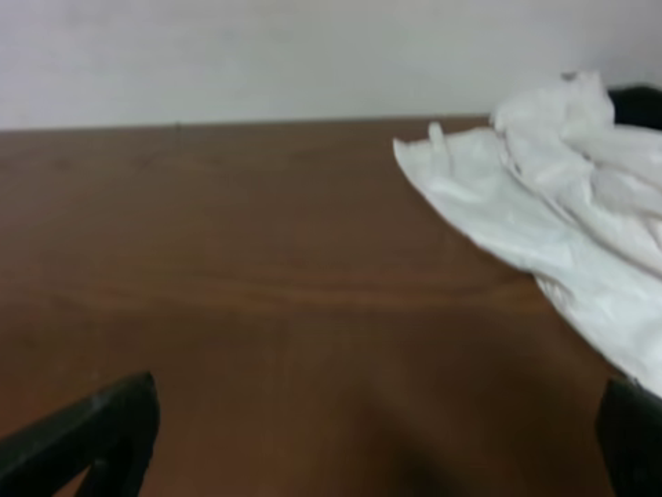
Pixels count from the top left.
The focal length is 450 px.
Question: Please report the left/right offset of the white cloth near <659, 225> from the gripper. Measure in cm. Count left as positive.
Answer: -18.6

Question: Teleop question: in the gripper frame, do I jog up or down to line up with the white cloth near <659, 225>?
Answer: down

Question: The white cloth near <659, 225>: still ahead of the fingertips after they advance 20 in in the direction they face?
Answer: no

